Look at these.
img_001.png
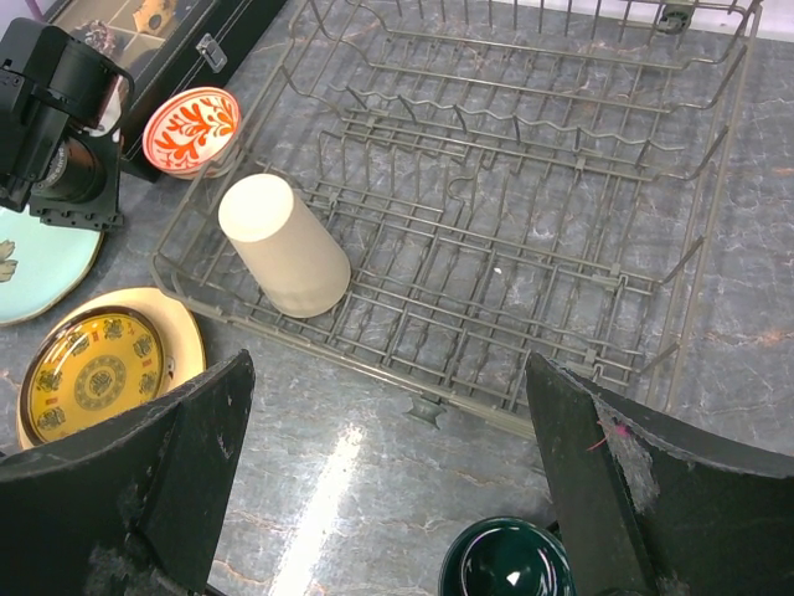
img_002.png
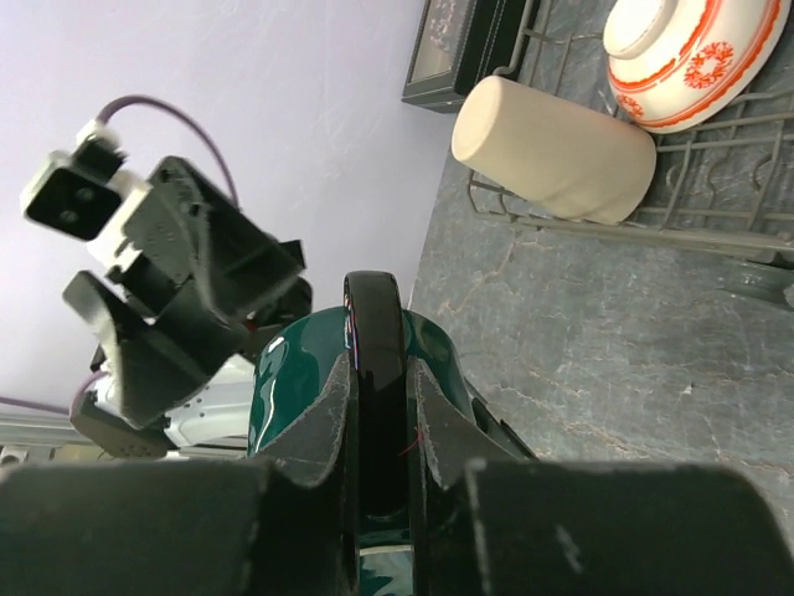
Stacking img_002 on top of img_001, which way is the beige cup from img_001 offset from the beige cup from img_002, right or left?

left

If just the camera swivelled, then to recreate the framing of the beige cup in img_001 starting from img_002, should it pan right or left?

right

